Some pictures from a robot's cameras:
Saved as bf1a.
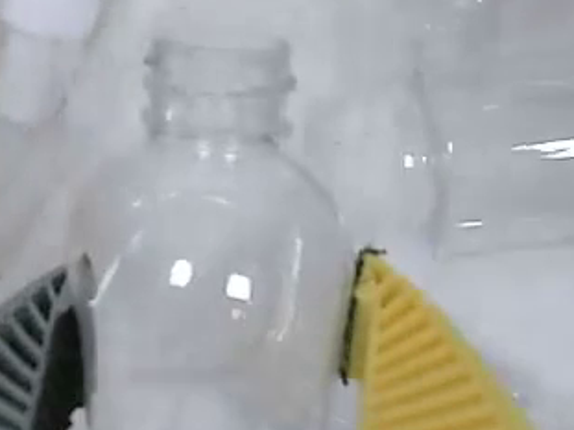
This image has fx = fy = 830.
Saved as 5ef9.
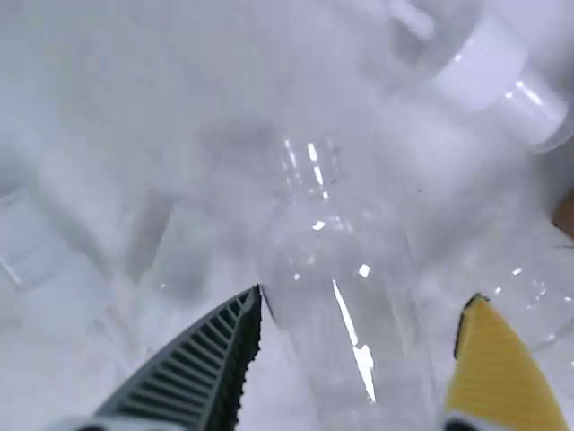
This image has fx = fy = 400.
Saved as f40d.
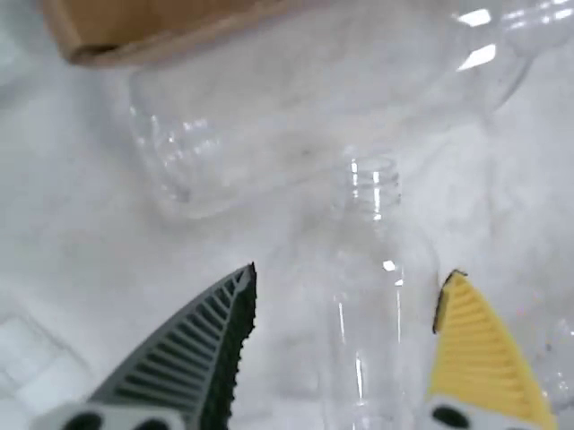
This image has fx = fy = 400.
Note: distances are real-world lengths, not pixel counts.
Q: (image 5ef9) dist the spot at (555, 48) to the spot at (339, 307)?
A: 102 mm.
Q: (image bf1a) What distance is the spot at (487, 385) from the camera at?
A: 105 mm.
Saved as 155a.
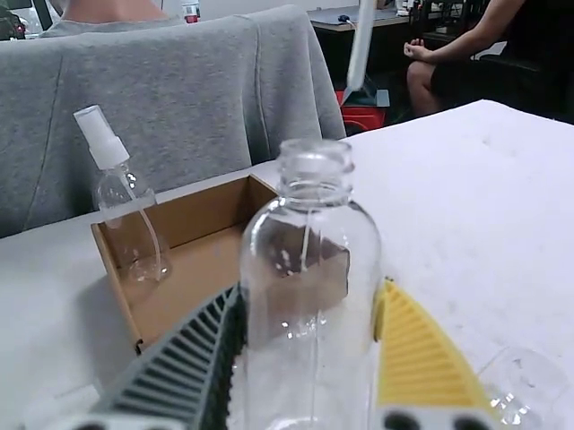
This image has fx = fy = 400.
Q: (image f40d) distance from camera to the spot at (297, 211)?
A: 145 mm.
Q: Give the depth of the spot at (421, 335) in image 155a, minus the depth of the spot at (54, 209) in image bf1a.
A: -104 mm.
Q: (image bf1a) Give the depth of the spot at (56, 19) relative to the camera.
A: 183 mm.
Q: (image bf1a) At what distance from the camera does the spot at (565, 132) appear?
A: 205 mm.
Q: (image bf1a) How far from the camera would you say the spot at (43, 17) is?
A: 182 mm.
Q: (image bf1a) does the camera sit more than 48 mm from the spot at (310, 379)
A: Yep.
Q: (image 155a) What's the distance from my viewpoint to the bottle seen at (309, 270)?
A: 110 mm.
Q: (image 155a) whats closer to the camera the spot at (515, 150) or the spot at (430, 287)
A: The spot at (430, 287).
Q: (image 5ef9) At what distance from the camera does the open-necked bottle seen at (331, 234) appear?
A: 127 mm.
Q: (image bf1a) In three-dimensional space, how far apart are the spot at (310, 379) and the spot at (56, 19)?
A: 107 mm.
